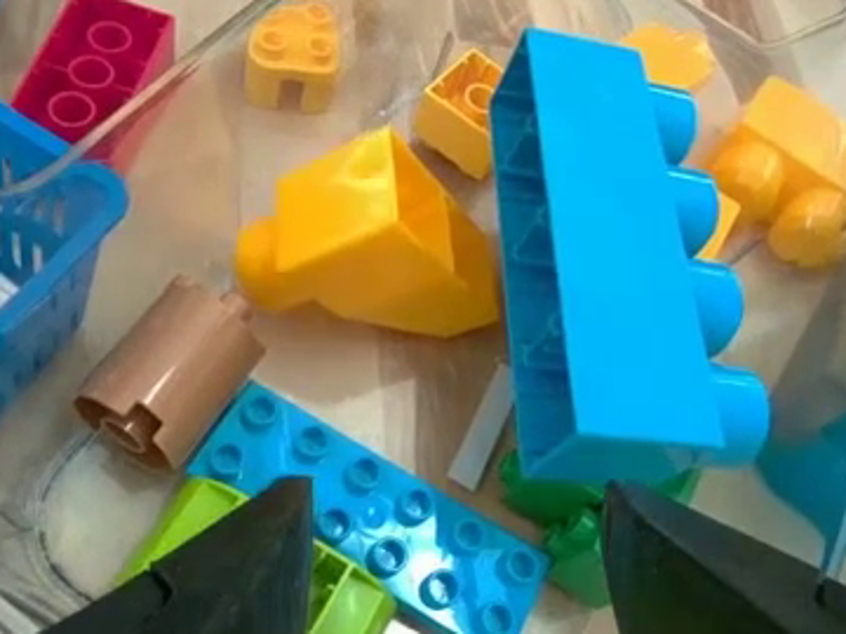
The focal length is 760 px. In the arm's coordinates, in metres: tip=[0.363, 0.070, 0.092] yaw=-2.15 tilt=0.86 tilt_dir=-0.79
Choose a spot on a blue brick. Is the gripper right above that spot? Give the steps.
Blue brick: at (459, 571)
Spot straight below the gripper: (353, 617)
Gap right in the image ≈ 0.030 m
Gap up in the image ≈ 0.015 m
Image right, in the arm's axes = (cos(yaw), sin(yaw)) = (cos(-2.15), sin(-2.15)) = (-0.547, -0.837)
Image up, in the arm's axes = (-sin(yaw), cos(yaw)) = (0.837, -0.547)
Move = gap right · image right + gap up · image up = 0.030 · (-0.547, -0.837) + 0.015 · (0.837, -0.547) = (-0.004, -0.033) m
Target = tip + move = (0.363, 0.070) + (-0.004, -0.033) = (0.359, 0.037) m
Distance to move = √((-0.004)² + (-0.033)²) = 0.033 m
Lined up (within 0.02 m)? 0.033 ≥ 0.02, so no
